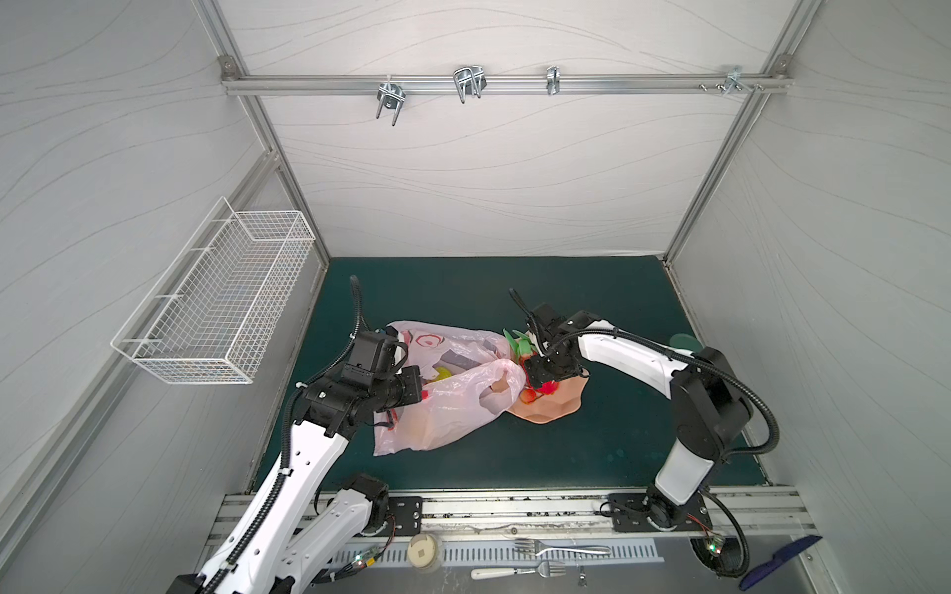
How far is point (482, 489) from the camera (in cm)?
80.3
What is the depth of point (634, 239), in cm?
122.5
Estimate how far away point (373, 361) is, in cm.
54.2
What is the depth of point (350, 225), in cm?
116.1
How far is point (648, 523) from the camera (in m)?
0.740
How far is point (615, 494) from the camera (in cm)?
77.5
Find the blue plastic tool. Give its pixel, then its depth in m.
(745, 582), 0.686 m
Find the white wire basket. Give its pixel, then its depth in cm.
(236, 277), 75.9 cm
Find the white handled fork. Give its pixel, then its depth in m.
(547, 569), 0.699 m
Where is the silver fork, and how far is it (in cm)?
(538, 548), 69.9 cm
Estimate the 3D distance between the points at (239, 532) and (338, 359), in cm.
22.7
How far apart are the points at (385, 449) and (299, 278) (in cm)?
42.0
